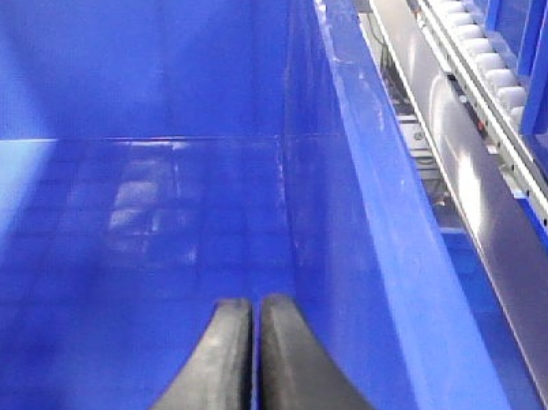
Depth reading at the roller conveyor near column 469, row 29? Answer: about 71.1 centimeters
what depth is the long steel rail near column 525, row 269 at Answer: about 37.8 centimeters
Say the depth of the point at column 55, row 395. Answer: about 33.3 centimeters
